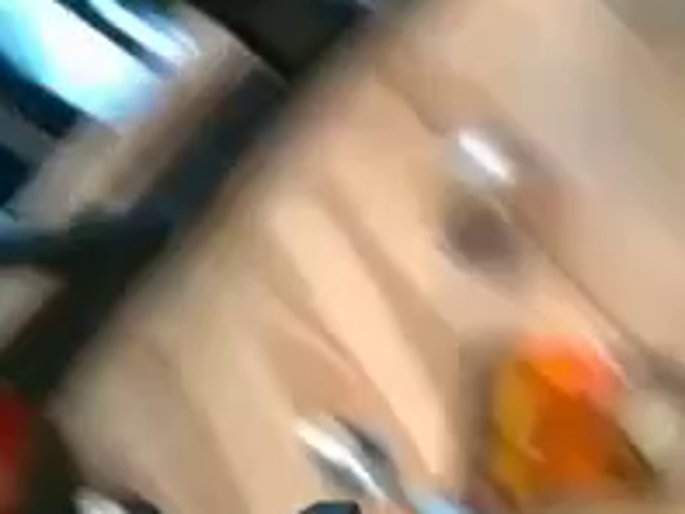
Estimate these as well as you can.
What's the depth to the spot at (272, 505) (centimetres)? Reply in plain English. The z-distance from the camera to the spot at (272, 505) is 53.3 cm.
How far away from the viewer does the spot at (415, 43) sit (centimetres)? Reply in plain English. From the lens, the spot at (415, 43) is about 63.1 cm away.
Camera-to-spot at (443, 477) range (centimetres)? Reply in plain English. In camera coordinates, the spot at (443, 477) has a depth of 46.5 cm.
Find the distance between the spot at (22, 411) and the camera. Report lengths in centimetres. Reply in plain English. Looking through the camera, the spot at (22, 411) is about 60.1 cm away.
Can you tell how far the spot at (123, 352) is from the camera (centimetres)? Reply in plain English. Measured from the camera, the spot at (123, 352) is 68.7 cm away.
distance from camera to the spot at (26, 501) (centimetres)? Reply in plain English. The depth of the spot at (26, 501) is 57.6 cm.
